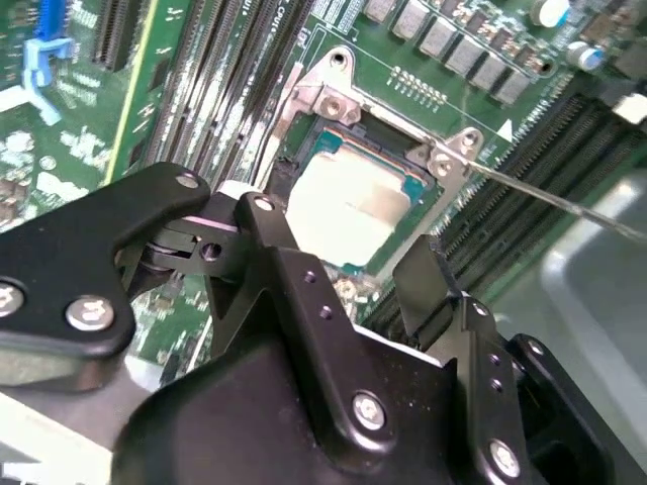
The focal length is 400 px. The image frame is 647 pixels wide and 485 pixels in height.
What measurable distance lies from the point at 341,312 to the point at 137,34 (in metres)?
0.12

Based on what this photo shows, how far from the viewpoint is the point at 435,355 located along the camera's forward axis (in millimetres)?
108

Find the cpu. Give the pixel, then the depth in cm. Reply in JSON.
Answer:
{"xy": [350, 208], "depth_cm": 15.7}

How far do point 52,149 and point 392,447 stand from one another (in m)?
0.16

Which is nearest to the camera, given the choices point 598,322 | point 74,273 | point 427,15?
point 74,273

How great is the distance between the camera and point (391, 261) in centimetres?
18.0

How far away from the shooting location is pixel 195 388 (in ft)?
0.20

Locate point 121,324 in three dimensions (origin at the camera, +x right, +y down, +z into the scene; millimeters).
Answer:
(-31, 13, 61)

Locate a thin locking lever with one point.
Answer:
(565, 201)

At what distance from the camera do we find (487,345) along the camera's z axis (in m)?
0.10

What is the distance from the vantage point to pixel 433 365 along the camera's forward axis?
3.62 inches

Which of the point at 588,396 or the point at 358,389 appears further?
the point at 588,396

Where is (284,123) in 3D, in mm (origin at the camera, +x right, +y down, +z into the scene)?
(-14, -42, 144)

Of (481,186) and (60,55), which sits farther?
(481,186)

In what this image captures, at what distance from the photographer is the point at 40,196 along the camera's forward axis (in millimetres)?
165

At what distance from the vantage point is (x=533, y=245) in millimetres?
173

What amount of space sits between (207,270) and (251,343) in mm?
38

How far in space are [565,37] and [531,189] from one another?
0.177ft

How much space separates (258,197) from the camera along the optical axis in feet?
0.38
